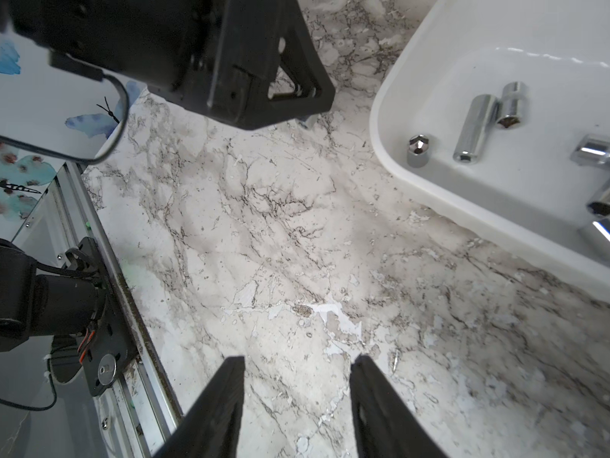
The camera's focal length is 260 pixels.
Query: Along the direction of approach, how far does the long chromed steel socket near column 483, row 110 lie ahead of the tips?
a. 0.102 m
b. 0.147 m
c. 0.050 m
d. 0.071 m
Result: b
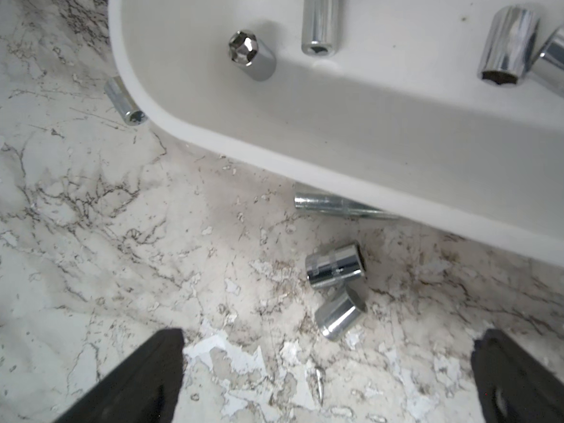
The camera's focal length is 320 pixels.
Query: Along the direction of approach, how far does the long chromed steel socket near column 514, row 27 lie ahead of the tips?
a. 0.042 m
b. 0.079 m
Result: b
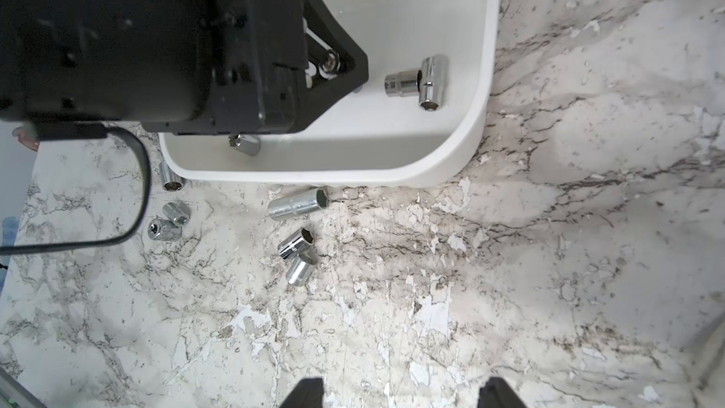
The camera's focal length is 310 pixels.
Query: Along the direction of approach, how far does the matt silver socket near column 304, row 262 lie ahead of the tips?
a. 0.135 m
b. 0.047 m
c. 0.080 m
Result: a
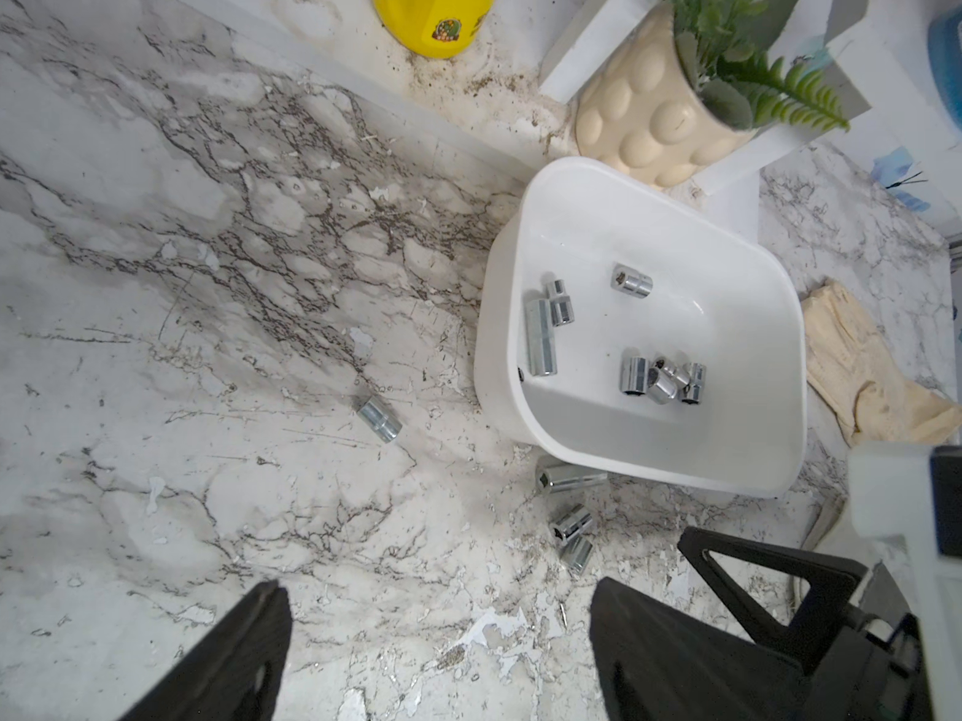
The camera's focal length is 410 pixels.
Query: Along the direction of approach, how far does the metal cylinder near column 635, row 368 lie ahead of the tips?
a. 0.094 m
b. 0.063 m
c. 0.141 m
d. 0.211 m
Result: d
